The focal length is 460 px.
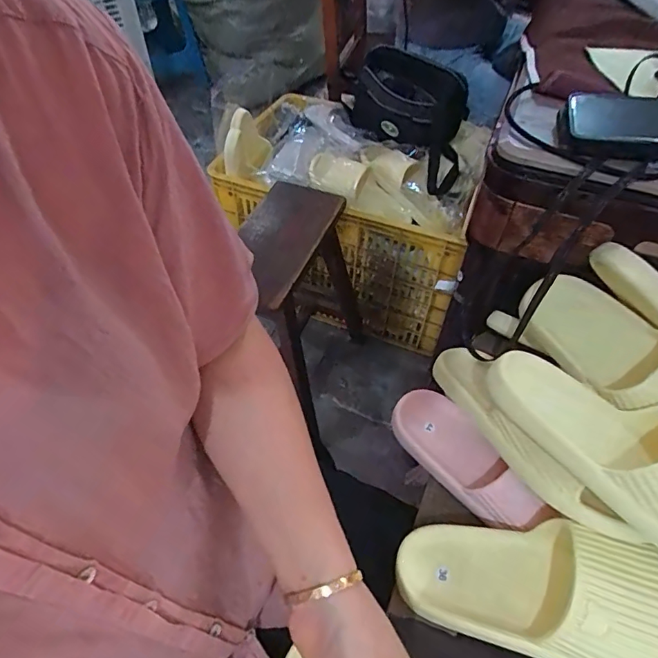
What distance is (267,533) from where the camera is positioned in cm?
33.5

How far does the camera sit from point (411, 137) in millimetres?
1063

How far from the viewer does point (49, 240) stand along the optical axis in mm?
213

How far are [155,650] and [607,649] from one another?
324 mm

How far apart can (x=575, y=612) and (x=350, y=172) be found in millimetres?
842

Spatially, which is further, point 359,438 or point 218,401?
point 359,438

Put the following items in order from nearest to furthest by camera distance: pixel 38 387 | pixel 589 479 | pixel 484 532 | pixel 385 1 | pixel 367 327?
1. pixel 38 387
2. pixel 589 479
3. pixel 484 532
4. pixel 367 327
5. pixel 385 1

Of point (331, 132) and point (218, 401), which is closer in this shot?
point (218, 401)

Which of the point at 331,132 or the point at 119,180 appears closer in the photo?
the point at 119,180

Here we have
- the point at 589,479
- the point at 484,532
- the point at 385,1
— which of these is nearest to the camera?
the point at 589,479

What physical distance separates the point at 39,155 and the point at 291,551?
0.915 ft

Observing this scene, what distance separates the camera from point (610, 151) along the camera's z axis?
431 millimetres

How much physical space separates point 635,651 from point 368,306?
0.94 m

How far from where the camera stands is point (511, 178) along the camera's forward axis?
46.2 centimetres

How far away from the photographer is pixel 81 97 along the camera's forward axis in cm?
21.1

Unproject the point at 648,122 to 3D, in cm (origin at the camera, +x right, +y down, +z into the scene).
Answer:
(31.6, -20.4, 45.5)

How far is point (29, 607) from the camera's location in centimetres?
22.9

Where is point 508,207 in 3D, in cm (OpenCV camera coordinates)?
(18.9, -12.8, 48.7)

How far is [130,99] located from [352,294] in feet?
3.28

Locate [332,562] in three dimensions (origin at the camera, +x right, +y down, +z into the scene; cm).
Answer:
(0.2, 15.8, 31.5)

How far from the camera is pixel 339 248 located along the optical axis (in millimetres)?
1070

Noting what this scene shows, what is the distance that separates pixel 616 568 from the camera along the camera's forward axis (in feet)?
1.18

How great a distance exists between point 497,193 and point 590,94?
4.96 inches
